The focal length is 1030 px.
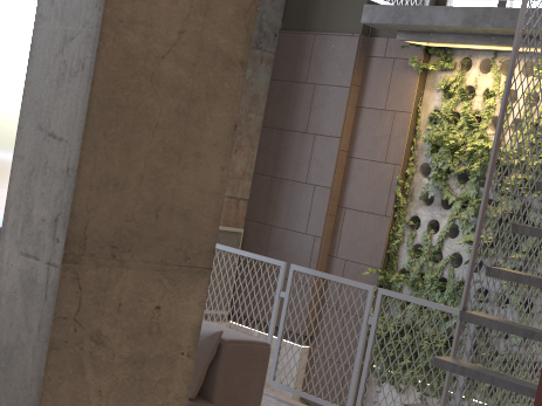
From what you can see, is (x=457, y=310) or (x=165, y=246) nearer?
(x=165, y=246)

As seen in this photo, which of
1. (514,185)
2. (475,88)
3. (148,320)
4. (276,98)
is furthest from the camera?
(276,98)

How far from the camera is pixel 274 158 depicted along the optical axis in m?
10.8

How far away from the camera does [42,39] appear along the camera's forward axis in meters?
2.93

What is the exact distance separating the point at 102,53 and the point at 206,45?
351 mm

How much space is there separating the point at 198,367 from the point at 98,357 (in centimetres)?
220

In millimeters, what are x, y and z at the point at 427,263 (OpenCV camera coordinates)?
(1467, 570, 9535)

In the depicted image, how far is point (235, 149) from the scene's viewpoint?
1083cm

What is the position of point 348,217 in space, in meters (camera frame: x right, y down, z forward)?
(0.77, 0.14, 10.17)

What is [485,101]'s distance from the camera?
9.33 meters

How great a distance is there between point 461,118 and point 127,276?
6.97 m

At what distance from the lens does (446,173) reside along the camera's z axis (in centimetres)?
950

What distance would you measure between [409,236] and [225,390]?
193 inches

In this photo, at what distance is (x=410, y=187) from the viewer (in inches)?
386

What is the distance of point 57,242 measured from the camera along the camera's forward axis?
278cm

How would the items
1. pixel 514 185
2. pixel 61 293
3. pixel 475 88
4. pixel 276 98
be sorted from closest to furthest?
pixel 61 293
pixel 514 185
pixel 475 88
pixel 276 98

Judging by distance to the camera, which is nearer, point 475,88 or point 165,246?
point 165,246

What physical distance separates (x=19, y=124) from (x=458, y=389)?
13.7 feet

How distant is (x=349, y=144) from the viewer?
33.7ft

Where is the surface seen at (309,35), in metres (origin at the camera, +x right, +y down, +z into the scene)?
(0.40, -1.71, 10.67)

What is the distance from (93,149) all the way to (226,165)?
1.55 ft

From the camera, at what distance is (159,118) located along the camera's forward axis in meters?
2.91

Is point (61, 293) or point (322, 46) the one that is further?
point (322, 46)
